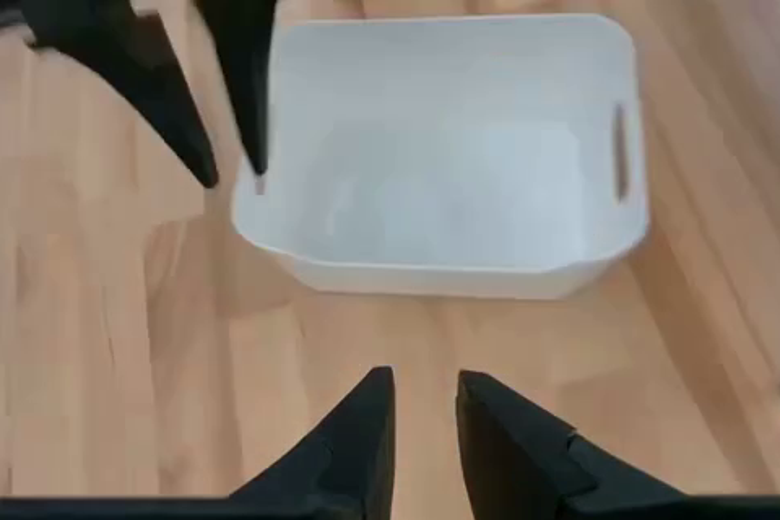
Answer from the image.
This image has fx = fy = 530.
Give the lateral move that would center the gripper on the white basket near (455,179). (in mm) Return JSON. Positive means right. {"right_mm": 35}
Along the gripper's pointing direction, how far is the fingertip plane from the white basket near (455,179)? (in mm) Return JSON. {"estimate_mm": 250}
